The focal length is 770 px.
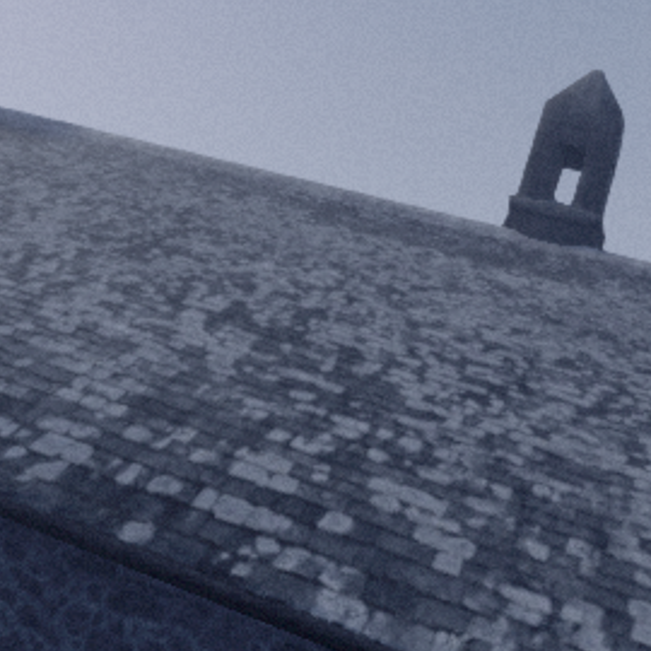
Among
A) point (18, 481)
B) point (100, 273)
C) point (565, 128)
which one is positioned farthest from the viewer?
point (565, 128)

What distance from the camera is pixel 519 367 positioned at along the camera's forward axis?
11.1 meters

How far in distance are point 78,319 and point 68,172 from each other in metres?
5.89

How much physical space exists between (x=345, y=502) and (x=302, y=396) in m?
1.94

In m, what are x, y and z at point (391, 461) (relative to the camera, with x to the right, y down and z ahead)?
(0.84, 1.54, 9.34)

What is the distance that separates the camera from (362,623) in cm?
755

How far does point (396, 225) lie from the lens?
49.7 feet

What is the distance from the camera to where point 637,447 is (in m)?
9.60

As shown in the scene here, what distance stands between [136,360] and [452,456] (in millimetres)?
4379

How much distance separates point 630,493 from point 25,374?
7.56m

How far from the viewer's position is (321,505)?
8.77m

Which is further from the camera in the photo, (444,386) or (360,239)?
(360,239)

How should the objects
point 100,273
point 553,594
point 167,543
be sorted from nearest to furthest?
1. point 553,594
2. point 167,543
3. point 100,273

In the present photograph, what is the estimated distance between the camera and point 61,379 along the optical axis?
1064 centimetres

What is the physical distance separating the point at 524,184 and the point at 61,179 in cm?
916

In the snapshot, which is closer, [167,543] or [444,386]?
[167,543]

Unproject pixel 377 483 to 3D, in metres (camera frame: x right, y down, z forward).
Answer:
(0.65, 1.71, 9.04)

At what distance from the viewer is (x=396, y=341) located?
456 inches

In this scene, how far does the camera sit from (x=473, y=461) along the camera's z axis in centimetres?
936

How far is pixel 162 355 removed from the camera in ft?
36.3

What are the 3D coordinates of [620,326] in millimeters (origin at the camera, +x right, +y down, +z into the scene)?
(4880, 39, 12215)

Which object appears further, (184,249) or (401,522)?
(184,249)

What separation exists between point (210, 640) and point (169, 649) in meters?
0.41
